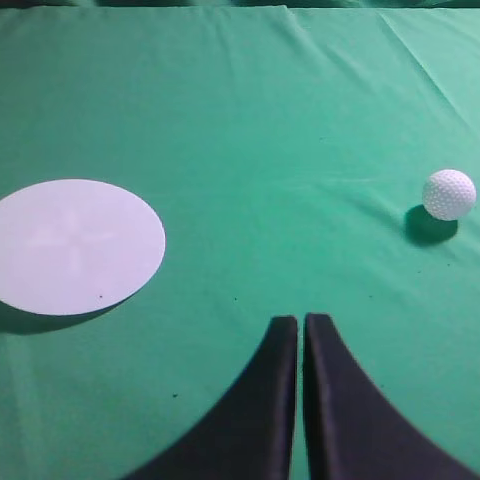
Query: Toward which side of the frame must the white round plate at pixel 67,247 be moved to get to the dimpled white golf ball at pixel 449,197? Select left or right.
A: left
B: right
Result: B
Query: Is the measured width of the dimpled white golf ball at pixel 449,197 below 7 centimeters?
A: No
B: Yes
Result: B
